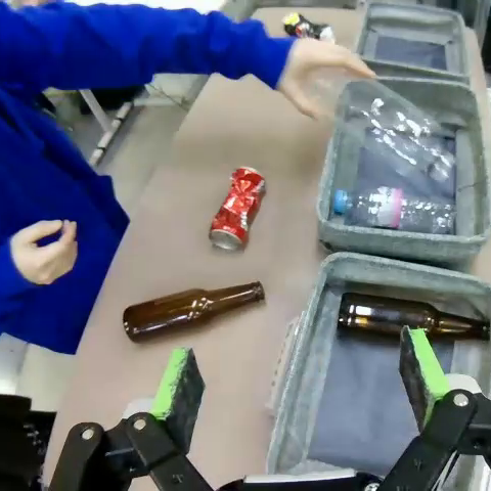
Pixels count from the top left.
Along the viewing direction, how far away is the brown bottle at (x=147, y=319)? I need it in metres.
The brown bottle at (x=147, y=319) sits about 0.461 metres away.

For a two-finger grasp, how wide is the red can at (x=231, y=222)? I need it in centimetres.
Around 5.1 centimetres, I'd say.

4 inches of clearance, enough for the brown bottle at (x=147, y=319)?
Yes.

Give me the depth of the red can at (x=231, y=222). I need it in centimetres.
Somewhere near 52.0 centimetres.

